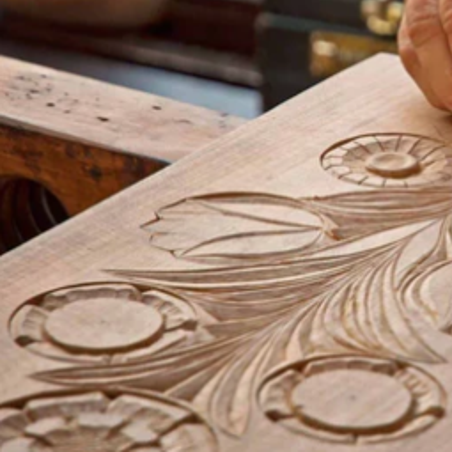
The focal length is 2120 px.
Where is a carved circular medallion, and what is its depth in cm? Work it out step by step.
Pixel: (353, 399)
Edge pixels: (259, 396), (444, 401)
Apparent size = √((444 − 259)² + (401 − 396)²) = 185 px
Physical size ≈ 7.1 cm
Depth = focal length × physical size ÷ apparent size = 2120 × 7.1 ÷ 185 = 81.4 cm
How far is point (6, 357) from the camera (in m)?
0.822
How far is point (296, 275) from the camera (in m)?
0.881
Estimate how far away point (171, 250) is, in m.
0.890
